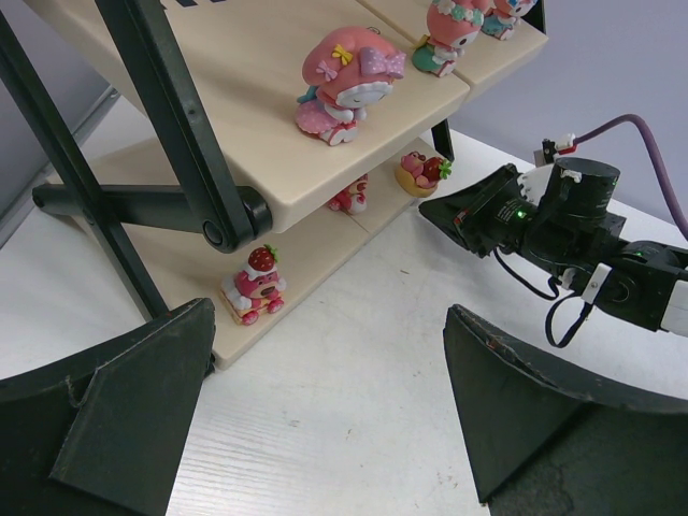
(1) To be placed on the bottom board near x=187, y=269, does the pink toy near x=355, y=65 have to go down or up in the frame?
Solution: down
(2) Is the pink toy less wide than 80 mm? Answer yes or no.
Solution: yes
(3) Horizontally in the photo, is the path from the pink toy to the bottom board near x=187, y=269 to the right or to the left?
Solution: left
